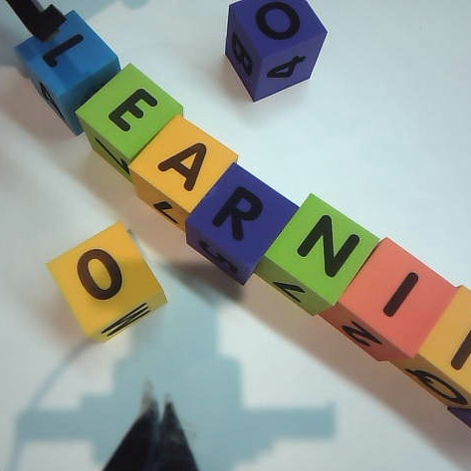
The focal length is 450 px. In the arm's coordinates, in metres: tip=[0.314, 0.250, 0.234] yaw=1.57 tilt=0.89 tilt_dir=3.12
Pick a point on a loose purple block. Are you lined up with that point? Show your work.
Loose purple block: at (275, 44)
Where the gripper would land if lowered straight down: (181, 404)
Offset right in the picture ≈ 0.056 m
Offset up in the picture ≈ 0.226 m
Picture right, in the arm's axes = (cos(yaw), sin(yaw)) = (cos(1.57), sin(1.57)) = (0.001, 1.000)
Picture up, in the arm's axes = (-sin(yaw), cos(yaw)) = (-1.000, 0.001)
Move = offset right × picture right + offset up × picture up = 0.056 × (0.001, 1.000) + 0.226 × (-1.000, 0.001) = (-0.226, 0.056) m
New position = tip + move = (0.314, 0.250) + (-0.226, 0.056) = (0.088, 0.306) m
Distance to move = √((-0.226)² + 0.056²) = 0.233 m
Lined up (within 0.02 m)? 0.233 ≥ 0.02, so no
